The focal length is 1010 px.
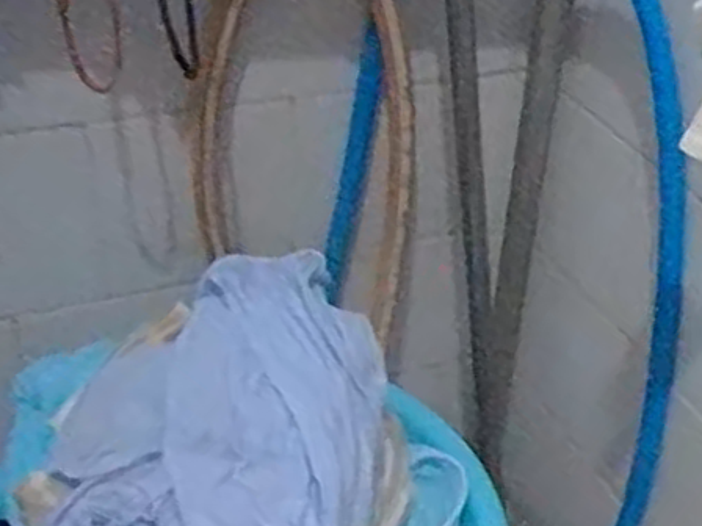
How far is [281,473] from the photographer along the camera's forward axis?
0.528m

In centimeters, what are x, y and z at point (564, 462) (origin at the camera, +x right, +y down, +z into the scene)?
(20.1, 18.7, 93.2)

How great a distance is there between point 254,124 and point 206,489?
339 millimetres

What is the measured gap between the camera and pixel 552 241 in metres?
0.867

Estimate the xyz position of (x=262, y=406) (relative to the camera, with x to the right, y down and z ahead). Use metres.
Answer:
(-0.046, 0.075, 0.537)

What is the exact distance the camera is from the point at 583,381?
909mm

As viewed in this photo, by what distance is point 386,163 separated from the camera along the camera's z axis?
814mm

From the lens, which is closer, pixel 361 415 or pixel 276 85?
pixel 361 415

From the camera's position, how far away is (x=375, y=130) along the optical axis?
31.70 inches

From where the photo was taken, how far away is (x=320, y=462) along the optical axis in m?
0.534

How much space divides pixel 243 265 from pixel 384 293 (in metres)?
0.251

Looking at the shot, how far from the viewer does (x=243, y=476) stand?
1.720ft

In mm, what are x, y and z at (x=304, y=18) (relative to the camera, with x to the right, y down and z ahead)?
(-33, -179, 738)

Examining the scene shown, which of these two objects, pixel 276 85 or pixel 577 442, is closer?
pixel 276 85

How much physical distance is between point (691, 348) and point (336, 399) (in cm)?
29.2

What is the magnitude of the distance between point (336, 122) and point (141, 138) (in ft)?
0.489

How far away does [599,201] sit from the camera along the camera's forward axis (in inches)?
33.26

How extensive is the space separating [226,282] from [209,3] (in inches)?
8.13

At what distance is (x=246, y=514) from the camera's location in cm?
51.9

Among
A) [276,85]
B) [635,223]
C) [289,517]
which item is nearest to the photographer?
[289,517]

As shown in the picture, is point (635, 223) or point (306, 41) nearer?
point (306, 41)

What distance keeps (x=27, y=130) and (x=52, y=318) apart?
0.521 feet

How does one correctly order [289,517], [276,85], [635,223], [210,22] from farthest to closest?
[635,223] > [276,85] > [210,22] > [289,517]
